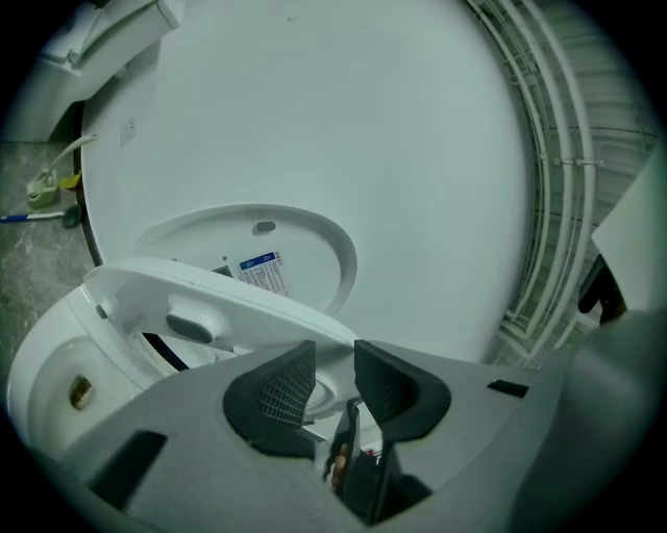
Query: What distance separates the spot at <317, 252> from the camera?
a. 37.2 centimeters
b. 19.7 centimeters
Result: a. 37.2 centimeters
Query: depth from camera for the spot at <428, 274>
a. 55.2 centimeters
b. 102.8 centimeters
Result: a. 55.2 centimeters
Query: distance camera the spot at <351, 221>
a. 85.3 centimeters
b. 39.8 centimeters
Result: b. 39.8 centimeters
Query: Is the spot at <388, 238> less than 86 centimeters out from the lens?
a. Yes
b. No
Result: a. Yes
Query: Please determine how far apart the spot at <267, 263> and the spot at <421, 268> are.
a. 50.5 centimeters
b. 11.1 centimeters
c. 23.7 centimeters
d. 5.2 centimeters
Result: a. 50.5 centimeters
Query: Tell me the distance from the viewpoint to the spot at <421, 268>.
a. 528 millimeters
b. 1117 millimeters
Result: a. 528 millimeters
